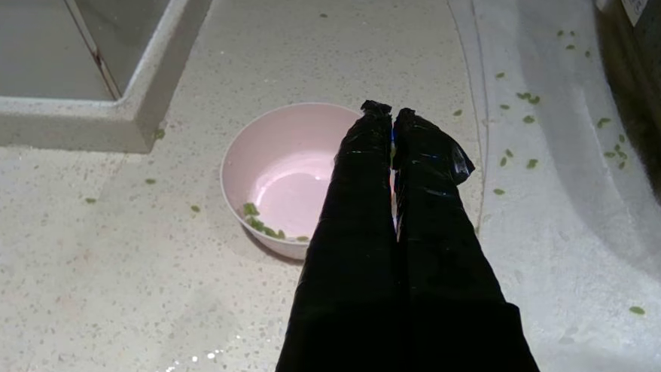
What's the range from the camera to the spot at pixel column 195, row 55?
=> 47.4 cm.
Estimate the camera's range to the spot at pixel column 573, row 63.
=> 42.7 cm.
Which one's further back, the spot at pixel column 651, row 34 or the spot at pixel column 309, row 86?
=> The spot at pixel column 309, row 86.
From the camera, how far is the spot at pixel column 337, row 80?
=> 44.4 cm.
